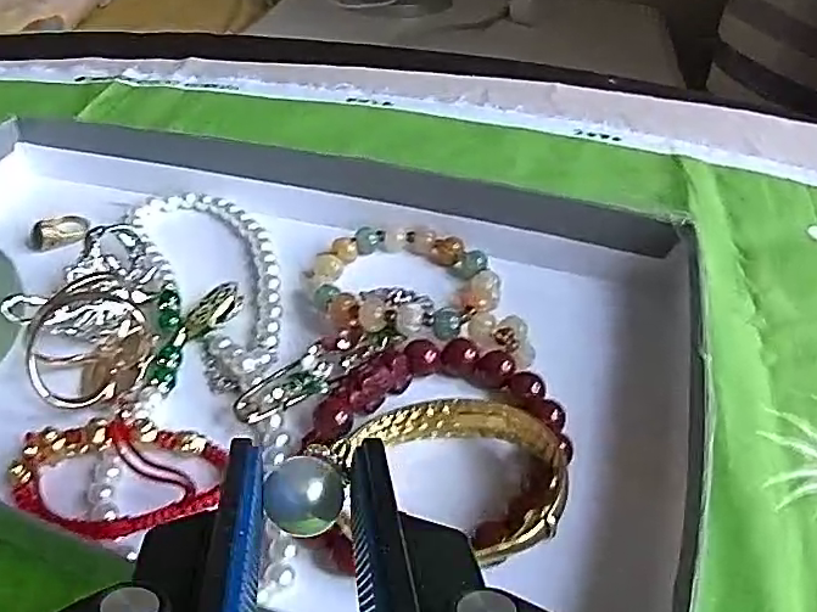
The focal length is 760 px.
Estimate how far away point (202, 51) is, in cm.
45.3
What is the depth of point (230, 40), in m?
0.463
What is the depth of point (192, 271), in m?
0.273
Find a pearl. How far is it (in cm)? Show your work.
Position in the image: (307, 490)
Edge pixels: (305, 455), (305, 538)
Size in the image = 538 - 455 = 83 px
Actual size ≈ 1.4 cm
Distance from the camera = focal length · actual size / size in the image = 760 · 1.4 / 83 = 12.8 cm
